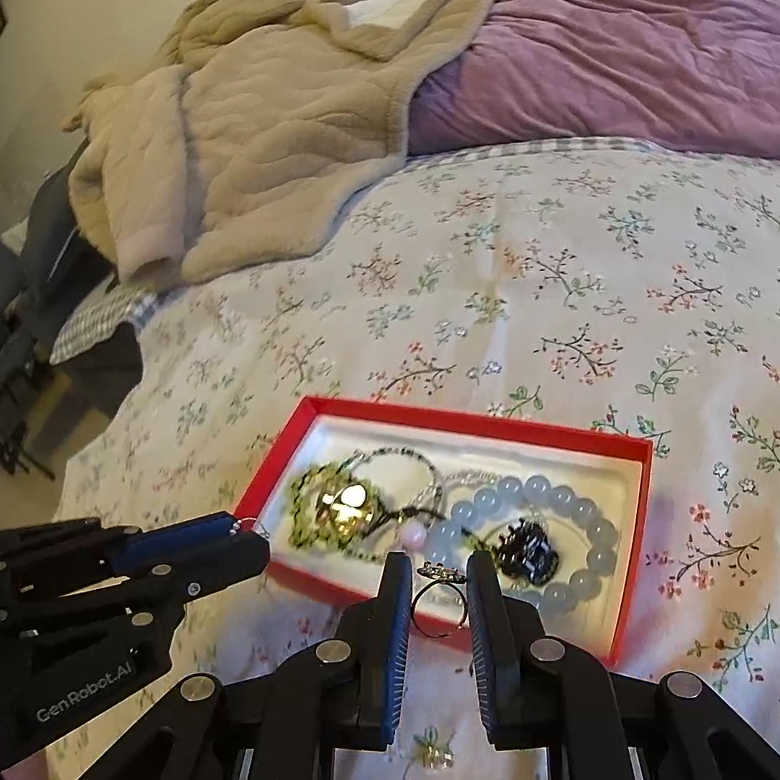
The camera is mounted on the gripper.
1. Pulling the red box near column 509, row 433 to centre it in the picture: is the leading edge its right or left side?
left
2. If this photo were flipped top-to-bottom, on which side would the red box near column 509, row 433 appear, left or right?
right
